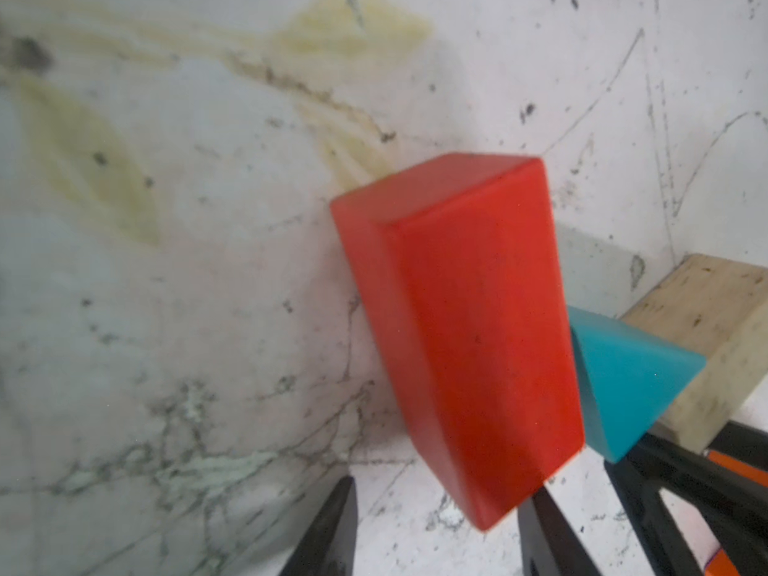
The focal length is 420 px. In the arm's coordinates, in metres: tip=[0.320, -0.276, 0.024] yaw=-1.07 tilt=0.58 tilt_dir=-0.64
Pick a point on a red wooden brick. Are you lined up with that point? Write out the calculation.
Red wooden brick: pixel (470, 320)
Going straight down, the gripper lands at: (414, 467)
Error right in the picture ≈ -0.005 m, after correcting for the viewing angle (in raw pixels, the point is right of the landing spot)
Error up in the picture ≈ 0.047 m
Picture right, in the arm's axes = (cos(yaw), sin(yaw)) = (cos(-1.07), sin(-1.07)) = (0.480, -0.877)
Picture up, in the arm's axes = (-sin(yaw), cos(yaw)) = (0.877, 0.480)
Move = error right × picture right + error up × picture up = -0.005 × (0.480, -0.877) + 0.047 × (0.877, 0.480) = (0.039, 0.027) m
Goal = tip + move = (0.320, -0.276) + (0.039, 0.027) = (0.359, -0.249) m
Length of the move = √(0.039² + 0.027²) = 0.047 m
Lined up (within 0.02 m)? 0.047 ≥ 0.02, so no
